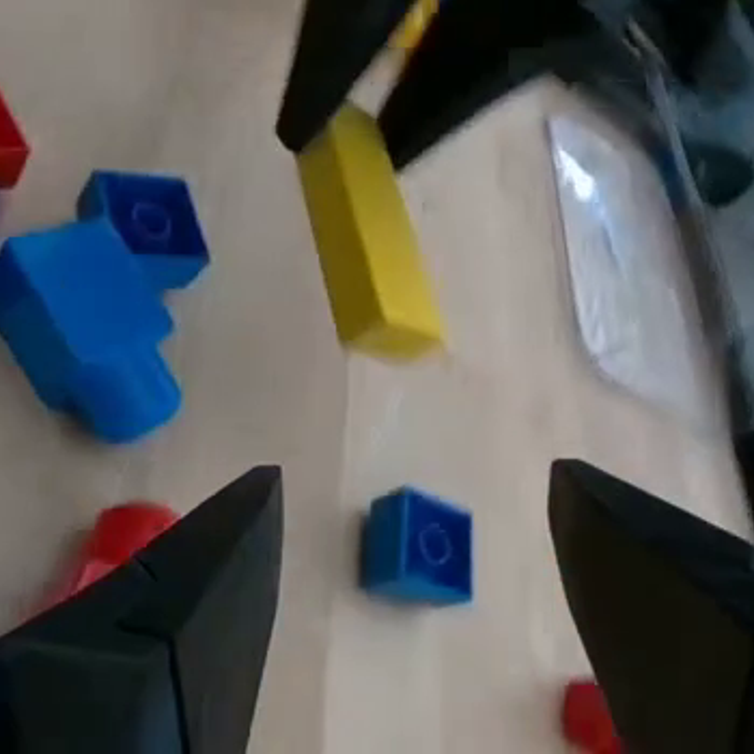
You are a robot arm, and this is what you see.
[INFO] the yellow block at (382, 298) vs the narrow blue block at (136, 201) nearer: the yellow block
